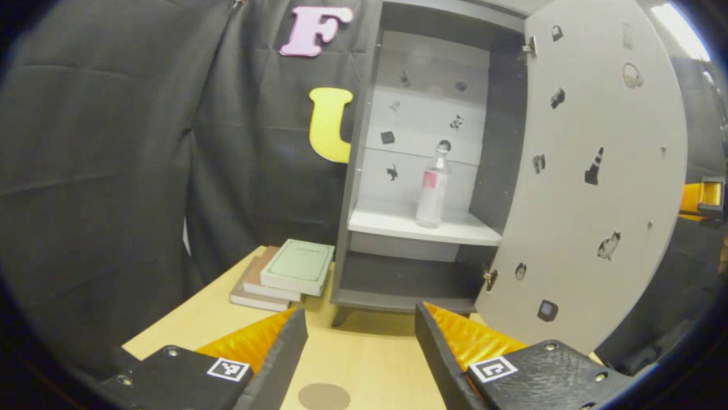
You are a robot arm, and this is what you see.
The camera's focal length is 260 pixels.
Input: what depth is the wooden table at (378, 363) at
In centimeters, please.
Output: The camera is 49.5 centimeters from the wooden table at (378, 363).
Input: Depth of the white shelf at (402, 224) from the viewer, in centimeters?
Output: Approximately 56.1 centimeters.
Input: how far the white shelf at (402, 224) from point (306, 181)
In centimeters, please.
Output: Approximately 51.5 centimeters.
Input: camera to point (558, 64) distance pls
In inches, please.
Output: Somewhere near 11.4 inches.
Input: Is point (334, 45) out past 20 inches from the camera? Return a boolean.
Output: True
